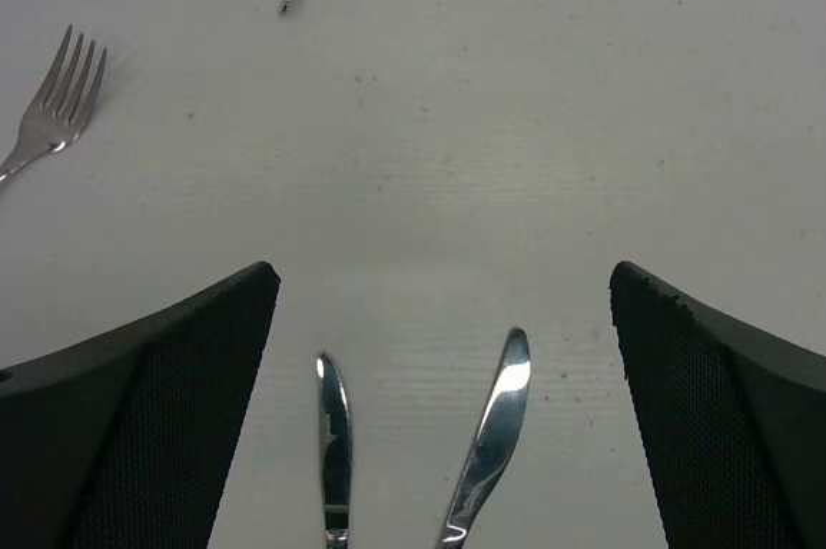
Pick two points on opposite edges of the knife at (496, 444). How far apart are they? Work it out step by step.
Actual size ≈ 2.2 cm
Edges: (474, 437), (512, 450)
Size in the image = sqrt((512 - 474)^2 + (450 - 437)^2) = 40 px
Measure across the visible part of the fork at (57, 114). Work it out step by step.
Actual size ≈ 2.6 cm
Edges: (32, 102), (83, 128)
Size in the image = sqrt((83 - 32)^2 + (128 - 102)^2) = 57 px
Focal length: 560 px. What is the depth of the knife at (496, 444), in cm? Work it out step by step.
Depth = focal length * actual size / size in the image = 560 * 2.2 / 40 = 30.8 cm
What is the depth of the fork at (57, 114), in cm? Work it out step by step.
Depth = focal length * actual size / size in the image = 560 * 2.6 / 57 = 25.5 cm
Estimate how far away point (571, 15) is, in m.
0.317
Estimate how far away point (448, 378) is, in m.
0.299
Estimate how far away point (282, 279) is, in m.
0.287
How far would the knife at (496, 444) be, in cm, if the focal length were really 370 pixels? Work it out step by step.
Depth = focal length * actual size / size in the image = 370 * 2.2 / 40 = 20.4 cm
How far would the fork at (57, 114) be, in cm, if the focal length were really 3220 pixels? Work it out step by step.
Depth = focal length * actual size / size in the image = 3220 * 2.6 / 57 = 146.9 cm
